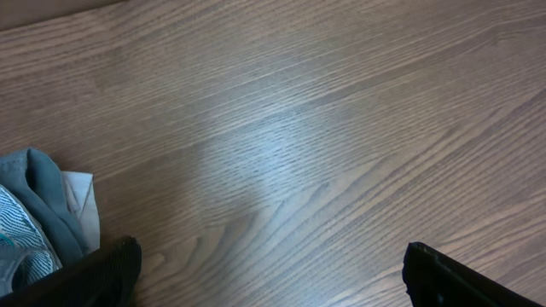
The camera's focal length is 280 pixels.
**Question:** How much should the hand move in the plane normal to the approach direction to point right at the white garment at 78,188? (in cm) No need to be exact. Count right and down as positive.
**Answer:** [-17, 6]

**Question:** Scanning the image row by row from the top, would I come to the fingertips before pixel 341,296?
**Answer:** yes

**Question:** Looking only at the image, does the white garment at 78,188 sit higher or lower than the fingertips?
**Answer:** higher

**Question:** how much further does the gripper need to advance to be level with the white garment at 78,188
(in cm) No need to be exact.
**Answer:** 13

